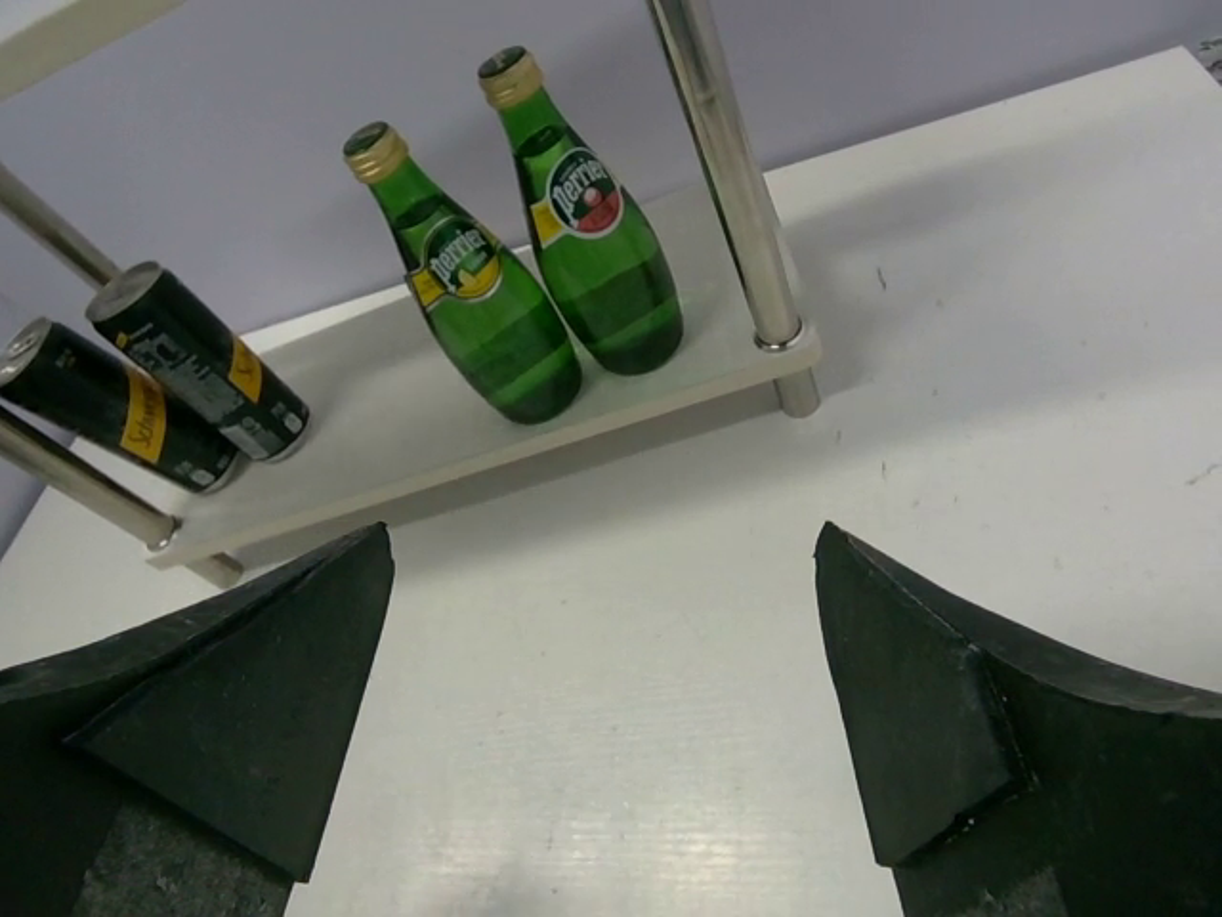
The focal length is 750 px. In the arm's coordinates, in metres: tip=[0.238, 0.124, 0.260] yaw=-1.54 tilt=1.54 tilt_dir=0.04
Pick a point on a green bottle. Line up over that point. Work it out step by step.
Green bottle: pixel (600, 256)
Where the gripper would land: (836, 819)
Offset right in the picture ~ -0.056 m
Offset up in the picture ~ 0.244 m
Picture right, in the arm's axes = (cos(yaw), sin(yaw)) = (cos(-1.54), sin(-1.54)) = (0.031, -1.000)
Picture up, in the arm's axes = (-sin(yaw), cos(yaw)) = (1.000, 0.031)
Move = offset right * picture right + offset up * picture up = -0.056 * (0.031, -1.000) + 0.244 * (1.000, 0.031) = (0.242, 0.064) m
Target = tip + move = (0.238, 0.124) + (0.242, 0.064) = (0.480, 0.188) m
Length of the move = sqrt(0.242**2 + 0.064**2) = 0.250 m
Already lined up (within 0.02 m)? 0.250 >= 0.02, so no
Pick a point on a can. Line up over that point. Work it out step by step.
Can: pixel (146, 310)
Where the gripper would land: (836, 819)
Offset right in the picture ~ -0.328 m
Offset up in the picture ~ 0.262 m
Picture right, in the arm's axes = (cos(yaw), sin(yaw)) = (cos(-1.54), sin(-1.54)) = (0.031, -1.000)
Picture up, in the arm's axes = (-sin(yaw), cos(yaw)) = (1.000, 0.031)
Move = offset right * picture right + offset up * picture up = -0.328 * (0.031, -1.000) + 0.262 * (1.000, 0.031) = (0.252, 0.336) m
Target = tip + move = (0.238, 0.124) + (0.252, 0.336) = (0.490, 0.460) m
Length of the move = sqrt(0.252**2 + 0.336**2) = 0.420 m
Already lined up (within 0.02 m)? 0.420 >= 0.02, so no
